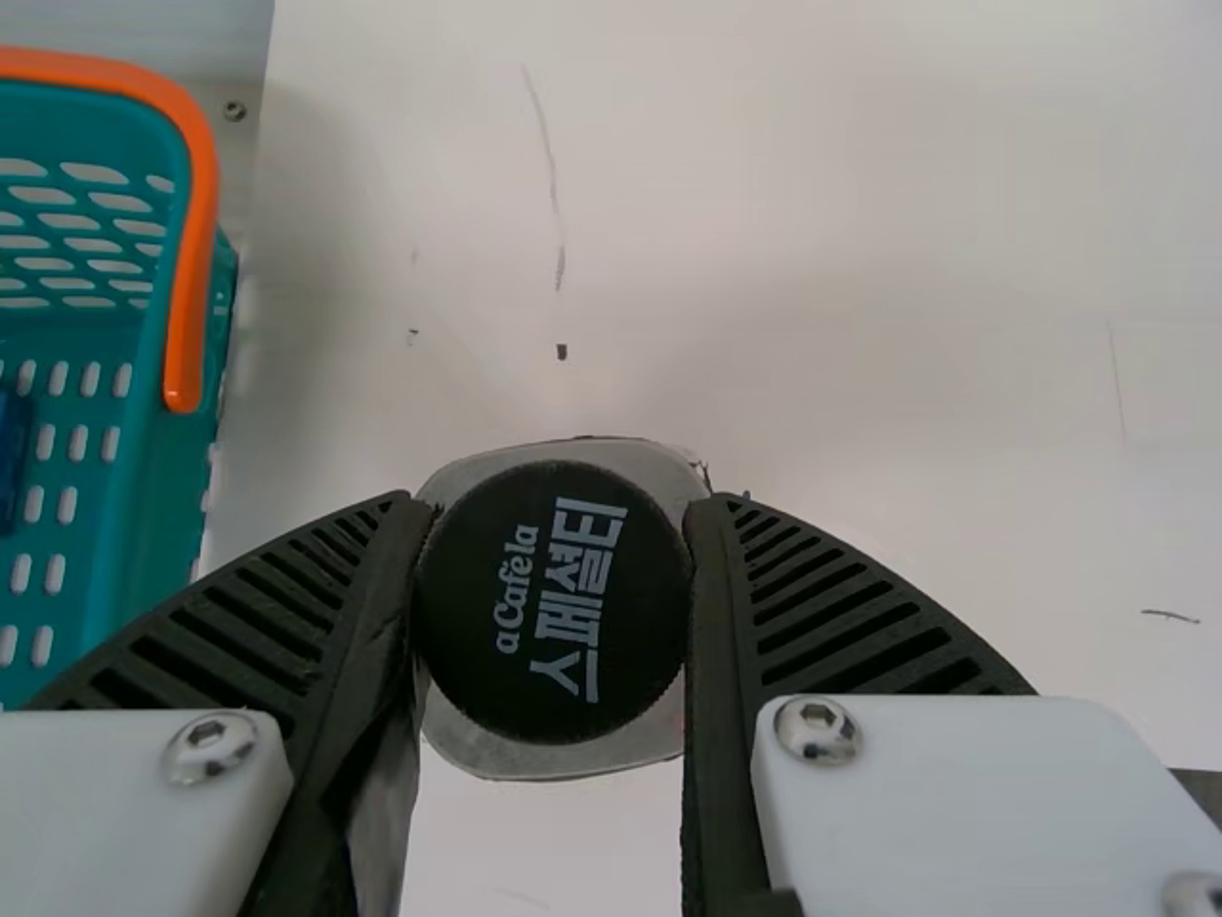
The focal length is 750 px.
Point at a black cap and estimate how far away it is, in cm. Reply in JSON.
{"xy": [554, 583], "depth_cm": 10.0}
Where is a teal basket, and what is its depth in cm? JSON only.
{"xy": [96, 167], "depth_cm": 29.4}
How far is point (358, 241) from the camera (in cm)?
29.9
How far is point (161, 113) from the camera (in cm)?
24.9
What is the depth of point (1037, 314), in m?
0.312
